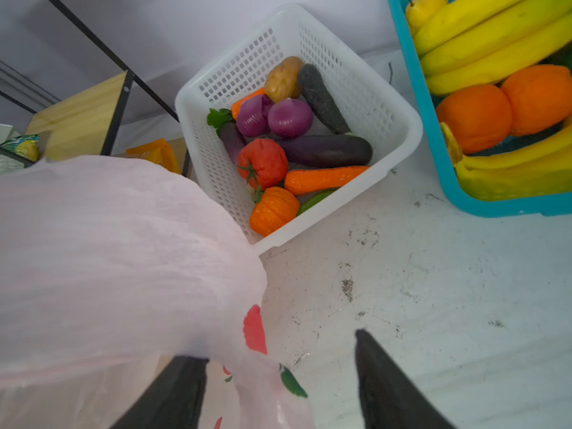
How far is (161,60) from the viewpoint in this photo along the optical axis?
0.51 m

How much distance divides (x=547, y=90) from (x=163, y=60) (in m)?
0.63

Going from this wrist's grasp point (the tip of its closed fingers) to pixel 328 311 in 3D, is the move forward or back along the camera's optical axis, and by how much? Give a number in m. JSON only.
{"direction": "forward", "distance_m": 0.232}

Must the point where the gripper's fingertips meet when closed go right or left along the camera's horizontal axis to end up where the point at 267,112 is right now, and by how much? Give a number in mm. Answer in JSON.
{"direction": "left", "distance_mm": 28}

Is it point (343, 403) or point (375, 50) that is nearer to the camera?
point (343, 403)

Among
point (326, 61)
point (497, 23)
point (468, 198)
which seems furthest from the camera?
point (326, 61)

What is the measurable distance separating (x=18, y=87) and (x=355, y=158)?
83.8 centimetres

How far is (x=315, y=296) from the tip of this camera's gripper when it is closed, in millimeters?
255

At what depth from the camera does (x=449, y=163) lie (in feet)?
0.77

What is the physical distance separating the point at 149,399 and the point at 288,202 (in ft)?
0.92

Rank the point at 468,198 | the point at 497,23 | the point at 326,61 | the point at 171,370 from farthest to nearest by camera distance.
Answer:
the point at 326,61 > the point at 497,23 > the point at 468,198 > the point at 171,370

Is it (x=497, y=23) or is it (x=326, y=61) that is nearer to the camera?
(x=497, y=23)

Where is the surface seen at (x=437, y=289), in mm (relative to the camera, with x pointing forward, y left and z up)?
(294, -179, -83)

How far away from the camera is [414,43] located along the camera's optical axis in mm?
310

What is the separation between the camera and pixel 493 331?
265 mm

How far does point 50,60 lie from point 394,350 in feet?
2.84

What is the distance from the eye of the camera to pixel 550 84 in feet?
0.84

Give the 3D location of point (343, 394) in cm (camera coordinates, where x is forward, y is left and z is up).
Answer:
(29.3, -6.7, -19.9)

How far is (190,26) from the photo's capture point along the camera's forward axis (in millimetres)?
440

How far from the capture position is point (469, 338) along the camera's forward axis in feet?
0.89

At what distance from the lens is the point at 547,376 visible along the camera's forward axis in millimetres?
243

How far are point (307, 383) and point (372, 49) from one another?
1.745 feet

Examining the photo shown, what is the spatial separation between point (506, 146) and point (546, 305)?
6.86 inches

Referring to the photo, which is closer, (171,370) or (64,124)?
(171,370)

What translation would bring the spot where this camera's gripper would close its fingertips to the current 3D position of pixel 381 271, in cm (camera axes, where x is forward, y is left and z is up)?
(22.4, -12.8, -2.1)

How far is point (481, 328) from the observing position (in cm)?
26.9

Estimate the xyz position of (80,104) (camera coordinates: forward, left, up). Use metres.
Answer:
(0.401, 0.358, 0.179)
